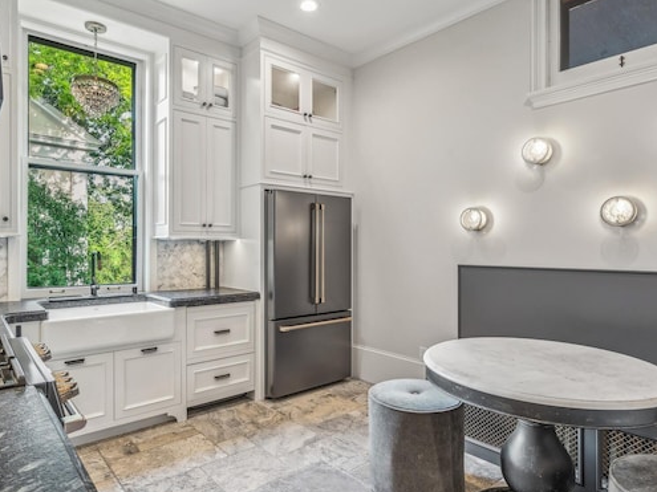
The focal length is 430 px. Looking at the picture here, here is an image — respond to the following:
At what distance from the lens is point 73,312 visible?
9.32 ft

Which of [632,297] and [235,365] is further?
[235,365]

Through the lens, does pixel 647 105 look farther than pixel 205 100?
No

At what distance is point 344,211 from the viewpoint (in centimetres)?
393

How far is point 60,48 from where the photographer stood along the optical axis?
3.25 m

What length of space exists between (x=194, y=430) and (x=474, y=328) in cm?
209

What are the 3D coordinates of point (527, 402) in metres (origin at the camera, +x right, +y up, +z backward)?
(0.69, -0.55, -1.53)

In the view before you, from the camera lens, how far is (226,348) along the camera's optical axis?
3.35 meters

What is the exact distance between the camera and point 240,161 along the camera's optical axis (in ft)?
12.3

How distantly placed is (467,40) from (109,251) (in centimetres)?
327

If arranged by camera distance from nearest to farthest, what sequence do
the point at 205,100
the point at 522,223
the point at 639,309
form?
the point at 639,309, the point at 522,223, the point at 205,100

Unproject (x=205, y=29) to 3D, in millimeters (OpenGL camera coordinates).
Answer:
(-1008, 1758, -3495)

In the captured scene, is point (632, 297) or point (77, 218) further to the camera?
point (77, 218)

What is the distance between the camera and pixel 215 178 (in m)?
3.62

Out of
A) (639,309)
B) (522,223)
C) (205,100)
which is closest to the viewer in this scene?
(639,309)

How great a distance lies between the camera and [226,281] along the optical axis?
155 inches

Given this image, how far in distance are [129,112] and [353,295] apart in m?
2.56

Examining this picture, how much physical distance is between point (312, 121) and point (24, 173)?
230cm

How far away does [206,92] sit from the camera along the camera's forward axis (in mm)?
3550

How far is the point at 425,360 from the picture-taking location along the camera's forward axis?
6.51ft

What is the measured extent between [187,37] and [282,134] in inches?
41.6

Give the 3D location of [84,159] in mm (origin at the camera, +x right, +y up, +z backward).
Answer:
(-1939, 684, -3356)

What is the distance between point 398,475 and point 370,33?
11.0 ft
